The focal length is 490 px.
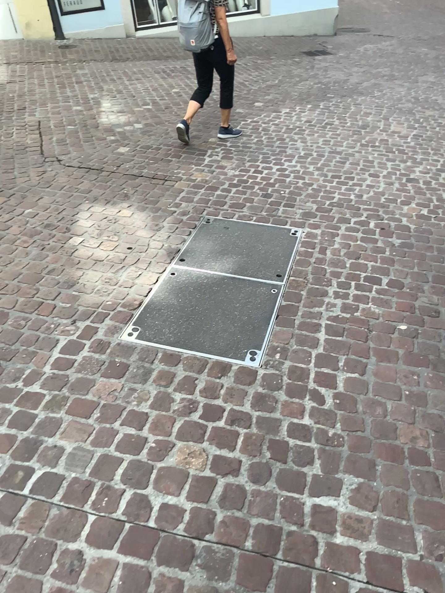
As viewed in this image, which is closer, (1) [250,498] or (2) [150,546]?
(2) [150,546]

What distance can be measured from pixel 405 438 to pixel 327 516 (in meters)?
0.45

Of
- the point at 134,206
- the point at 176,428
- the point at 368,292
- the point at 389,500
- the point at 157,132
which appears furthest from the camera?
the point at 157,132

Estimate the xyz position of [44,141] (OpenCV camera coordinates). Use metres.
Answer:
(-1.60, -1.34, 4.44)

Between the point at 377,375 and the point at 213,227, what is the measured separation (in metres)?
1.51

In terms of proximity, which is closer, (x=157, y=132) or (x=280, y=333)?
(x=280, y=333)

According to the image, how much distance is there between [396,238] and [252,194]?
1.07 m

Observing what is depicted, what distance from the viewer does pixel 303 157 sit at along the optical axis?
4172 mm

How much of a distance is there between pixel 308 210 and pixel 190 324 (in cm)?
143

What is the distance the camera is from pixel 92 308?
2.42m

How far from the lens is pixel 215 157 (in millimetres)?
4164

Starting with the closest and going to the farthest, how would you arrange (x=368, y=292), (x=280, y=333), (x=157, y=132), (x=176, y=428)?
(x=176, y=428) < (x=280, y=333) < (x=368, y=292) < (x=157, y=132)

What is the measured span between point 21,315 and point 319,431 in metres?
1.50

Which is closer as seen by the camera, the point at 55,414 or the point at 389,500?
the point at 389,500

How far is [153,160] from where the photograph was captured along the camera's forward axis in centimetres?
410

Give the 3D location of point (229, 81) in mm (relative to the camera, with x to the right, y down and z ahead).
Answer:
(67, -1750, 4117)

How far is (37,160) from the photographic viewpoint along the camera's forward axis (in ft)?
13.3

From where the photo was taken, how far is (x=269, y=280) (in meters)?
2.63

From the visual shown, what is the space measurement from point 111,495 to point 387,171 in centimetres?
329

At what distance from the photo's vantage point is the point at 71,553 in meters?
1.43

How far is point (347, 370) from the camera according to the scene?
2062 millimetres

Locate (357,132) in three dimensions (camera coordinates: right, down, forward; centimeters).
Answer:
(131, -153, 475)

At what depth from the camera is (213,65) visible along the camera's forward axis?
4043mm
